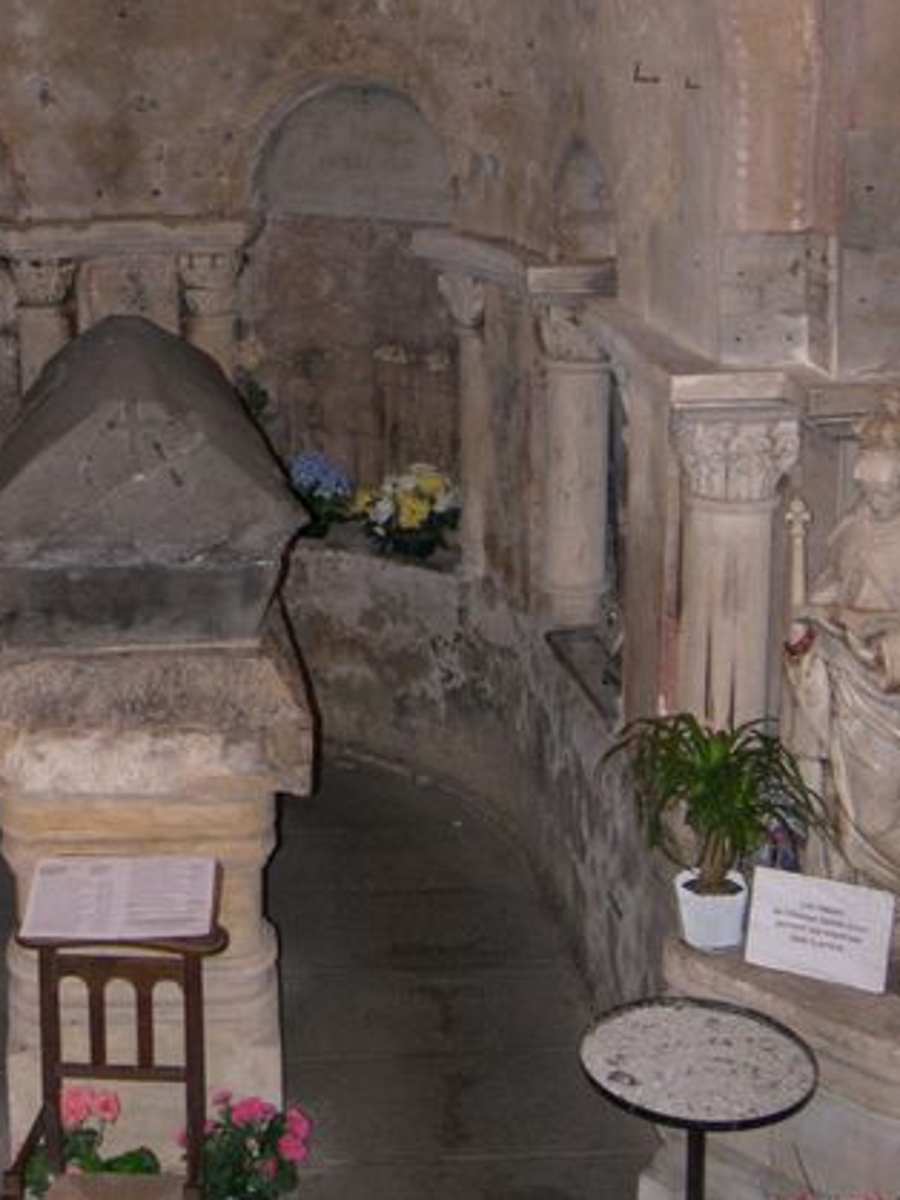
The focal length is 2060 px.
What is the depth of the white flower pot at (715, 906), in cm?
640.6
